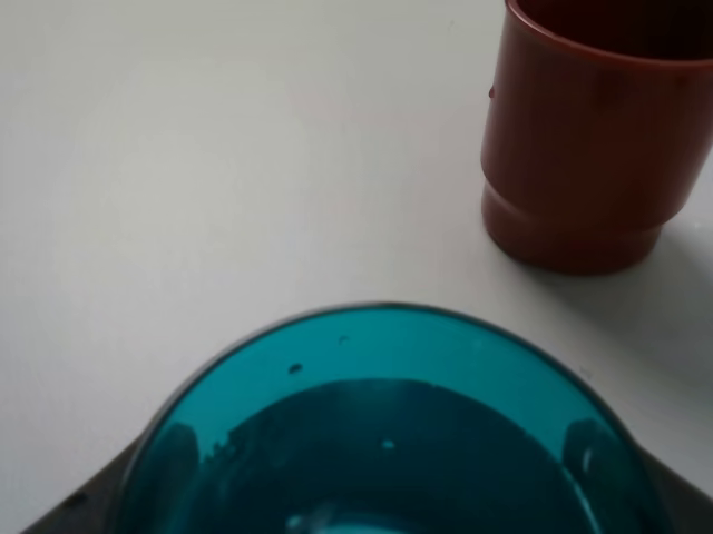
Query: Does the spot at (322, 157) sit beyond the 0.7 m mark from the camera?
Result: nope
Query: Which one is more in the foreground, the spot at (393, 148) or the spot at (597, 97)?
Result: the spot at (597, 97)
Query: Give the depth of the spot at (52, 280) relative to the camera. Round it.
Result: 0.24 m
